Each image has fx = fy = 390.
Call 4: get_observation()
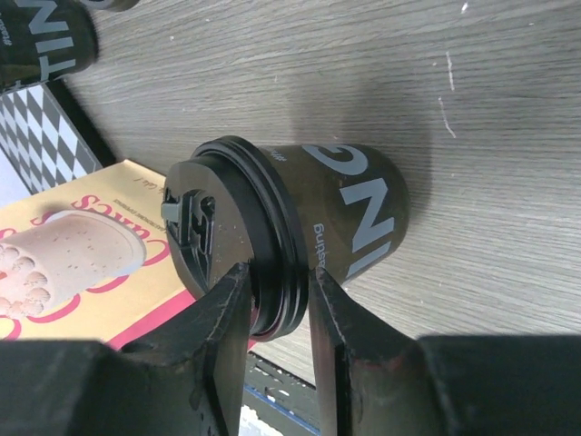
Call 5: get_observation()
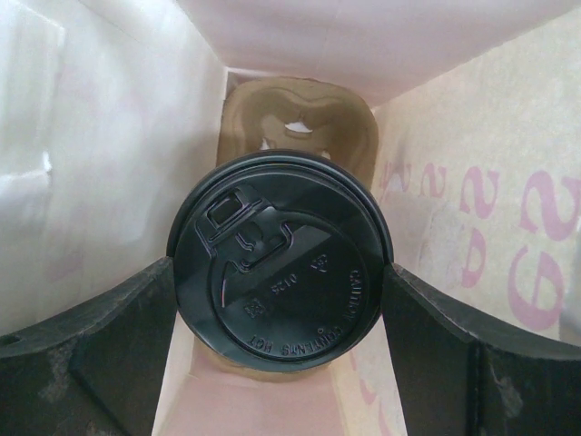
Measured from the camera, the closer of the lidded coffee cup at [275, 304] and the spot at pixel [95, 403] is the spot at pixel [95, 403].
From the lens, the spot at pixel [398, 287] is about 12.2 centimetres away.
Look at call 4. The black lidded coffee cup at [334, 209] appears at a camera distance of 16.1 centimetres.
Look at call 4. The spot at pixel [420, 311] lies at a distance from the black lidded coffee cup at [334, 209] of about 11.9 centimetres.
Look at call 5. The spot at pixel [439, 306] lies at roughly 9.8 centimetres from the camera.
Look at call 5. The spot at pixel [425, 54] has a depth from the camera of 17.5 centimetres.
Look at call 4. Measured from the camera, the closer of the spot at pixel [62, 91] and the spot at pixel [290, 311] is the spot at pixel [290, 311].
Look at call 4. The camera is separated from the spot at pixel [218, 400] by 7.5 centimetres.
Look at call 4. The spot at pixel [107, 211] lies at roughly 33.3 centimetres from the camera.
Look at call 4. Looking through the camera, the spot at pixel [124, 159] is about 42.3 centimetres away.
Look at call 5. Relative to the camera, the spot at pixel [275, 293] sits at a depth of 14.5 centimetres.
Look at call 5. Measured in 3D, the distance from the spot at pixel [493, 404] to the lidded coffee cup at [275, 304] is 8.8 centimetres.
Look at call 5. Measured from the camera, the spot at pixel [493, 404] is 6.8 centimetres away.
